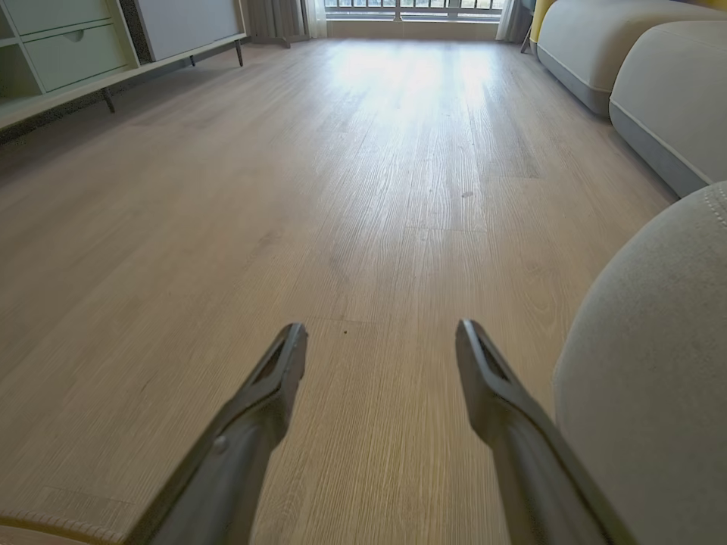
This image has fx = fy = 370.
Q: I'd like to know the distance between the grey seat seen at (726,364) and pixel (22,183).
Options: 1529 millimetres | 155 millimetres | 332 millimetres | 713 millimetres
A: 1529 millimetres
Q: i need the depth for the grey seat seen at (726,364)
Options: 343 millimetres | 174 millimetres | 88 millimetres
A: 174 millimetres
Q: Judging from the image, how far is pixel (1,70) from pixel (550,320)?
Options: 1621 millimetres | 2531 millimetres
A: 1621 millimetres
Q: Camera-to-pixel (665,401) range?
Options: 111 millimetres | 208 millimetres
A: 208 millimetres
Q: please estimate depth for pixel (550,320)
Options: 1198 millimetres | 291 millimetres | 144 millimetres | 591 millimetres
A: 591 millimetres
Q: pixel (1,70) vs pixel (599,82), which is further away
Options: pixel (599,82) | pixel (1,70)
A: pixel (599,82)
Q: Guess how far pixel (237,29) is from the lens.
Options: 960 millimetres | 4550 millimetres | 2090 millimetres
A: 2090 millimetres
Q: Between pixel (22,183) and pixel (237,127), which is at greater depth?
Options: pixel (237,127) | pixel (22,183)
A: pixel (237,127)
